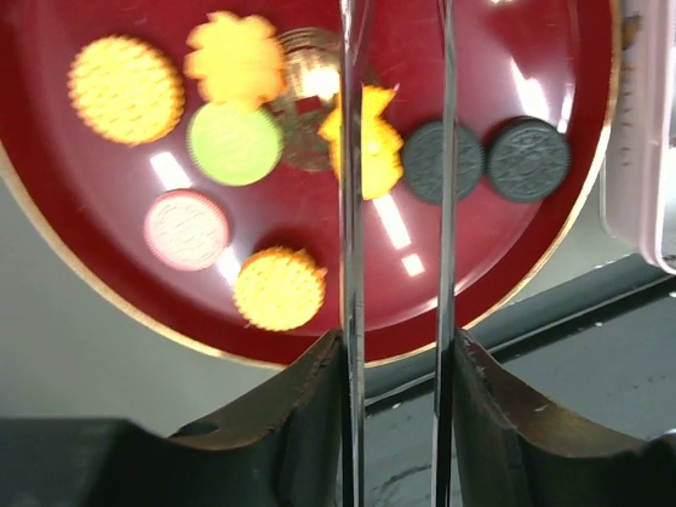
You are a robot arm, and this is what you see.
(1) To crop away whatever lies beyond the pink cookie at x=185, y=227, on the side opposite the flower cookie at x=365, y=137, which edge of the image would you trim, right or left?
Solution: Left.
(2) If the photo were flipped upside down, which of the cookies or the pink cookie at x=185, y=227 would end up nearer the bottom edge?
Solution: The cookies.
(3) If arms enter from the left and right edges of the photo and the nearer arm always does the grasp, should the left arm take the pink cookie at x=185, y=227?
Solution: Yes.
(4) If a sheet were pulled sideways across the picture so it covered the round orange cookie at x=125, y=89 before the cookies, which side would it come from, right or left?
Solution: Left.
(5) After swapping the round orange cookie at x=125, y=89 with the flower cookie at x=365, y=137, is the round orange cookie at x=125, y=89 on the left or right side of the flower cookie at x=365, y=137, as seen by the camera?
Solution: Right.
